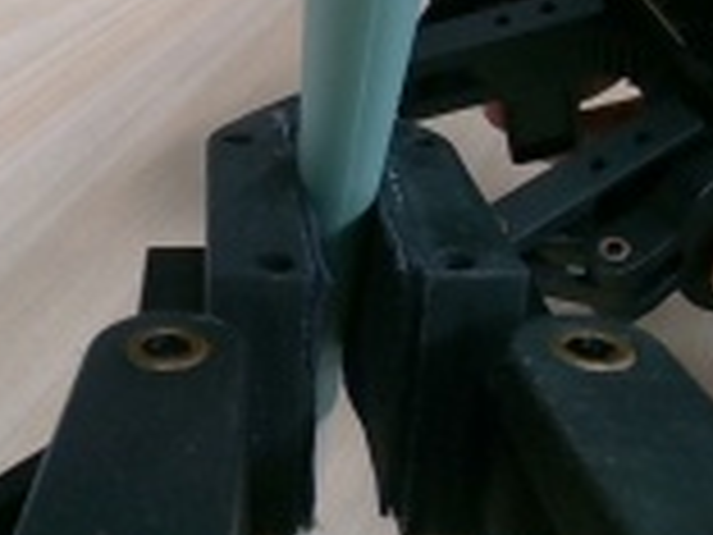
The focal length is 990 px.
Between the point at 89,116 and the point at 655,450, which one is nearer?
the point at 655,450

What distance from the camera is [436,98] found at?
22.4 centimetres

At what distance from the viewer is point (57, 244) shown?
231 mm

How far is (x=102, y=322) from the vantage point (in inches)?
8.92

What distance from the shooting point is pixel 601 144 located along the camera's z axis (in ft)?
0.643

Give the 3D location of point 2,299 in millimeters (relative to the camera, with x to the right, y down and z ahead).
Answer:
(-80, 7, 216)

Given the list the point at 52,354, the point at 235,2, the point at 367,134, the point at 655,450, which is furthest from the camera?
the point at 235,2

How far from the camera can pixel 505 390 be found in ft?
0.263

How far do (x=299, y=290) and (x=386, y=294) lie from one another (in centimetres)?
1.1

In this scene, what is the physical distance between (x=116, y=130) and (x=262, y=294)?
18.8cm

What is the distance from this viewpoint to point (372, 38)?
82 mm

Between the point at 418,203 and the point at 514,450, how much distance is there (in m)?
0.025

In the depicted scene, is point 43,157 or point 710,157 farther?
point 43,157

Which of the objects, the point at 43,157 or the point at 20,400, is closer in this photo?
the point at 20,400

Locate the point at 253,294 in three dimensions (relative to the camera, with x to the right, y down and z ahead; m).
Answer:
(-0.009, 0.002, 0.083)

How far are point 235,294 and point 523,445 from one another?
0.026 metres

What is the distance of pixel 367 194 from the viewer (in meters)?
0.097

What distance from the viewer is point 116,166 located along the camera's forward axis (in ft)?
0.827

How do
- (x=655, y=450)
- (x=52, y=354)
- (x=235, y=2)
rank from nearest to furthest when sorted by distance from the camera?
(x=655, y=450), (x=52, y=354), (x=235, y=2)

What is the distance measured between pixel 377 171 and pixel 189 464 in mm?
41

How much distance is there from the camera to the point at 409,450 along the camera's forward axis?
0.289 feet

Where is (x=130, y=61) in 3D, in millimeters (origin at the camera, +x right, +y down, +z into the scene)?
(-65, -58, 273)
